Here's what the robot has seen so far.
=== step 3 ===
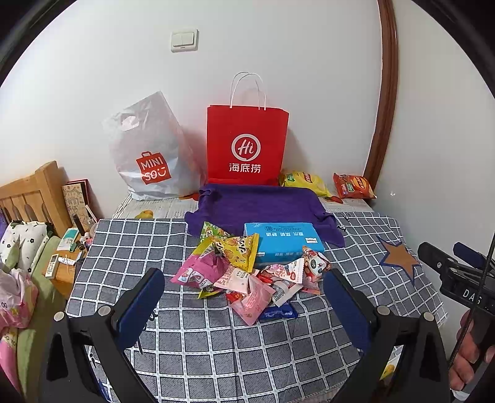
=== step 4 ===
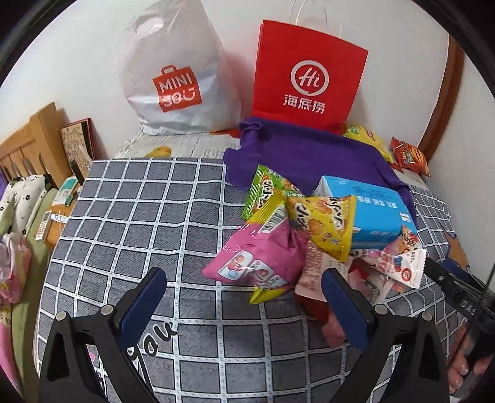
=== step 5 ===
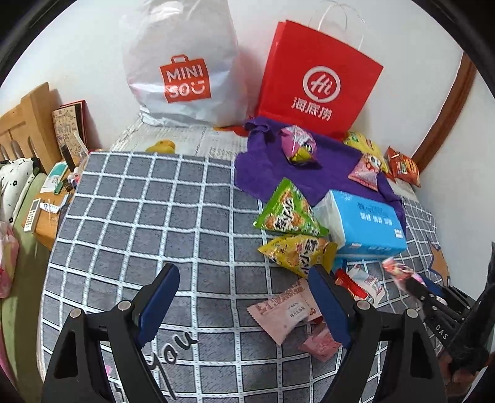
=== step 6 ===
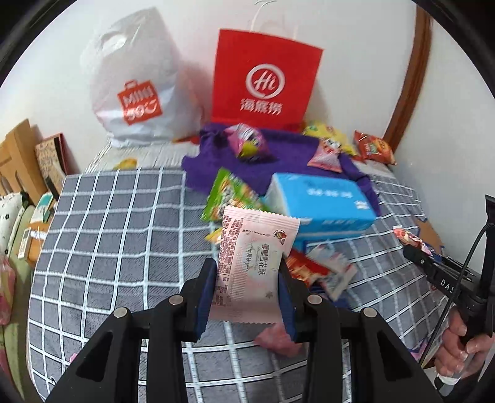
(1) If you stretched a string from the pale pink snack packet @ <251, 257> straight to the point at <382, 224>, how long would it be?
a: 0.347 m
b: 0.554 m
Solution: a: 0.347 m
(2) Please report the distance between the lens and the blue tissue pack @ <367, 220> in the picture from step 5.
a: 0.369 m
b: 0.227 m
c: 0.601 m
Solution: b: 0.227 m
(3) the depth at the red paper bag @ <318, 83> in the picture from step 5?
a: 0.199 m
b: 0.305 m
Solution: b: 0.305 m
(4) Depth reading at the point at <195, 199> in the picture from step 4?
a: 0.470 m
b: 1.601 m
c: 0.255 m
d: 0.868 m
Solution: c: 0.255 m
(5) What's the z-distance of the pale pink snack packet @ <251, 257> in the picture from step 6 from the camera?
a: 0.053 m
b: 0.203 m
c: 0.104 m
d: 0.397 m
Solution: c: 0.104 m
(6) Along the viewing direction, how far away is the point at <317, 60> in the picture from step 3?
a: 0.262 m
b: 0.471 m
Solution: b: 0.471 m
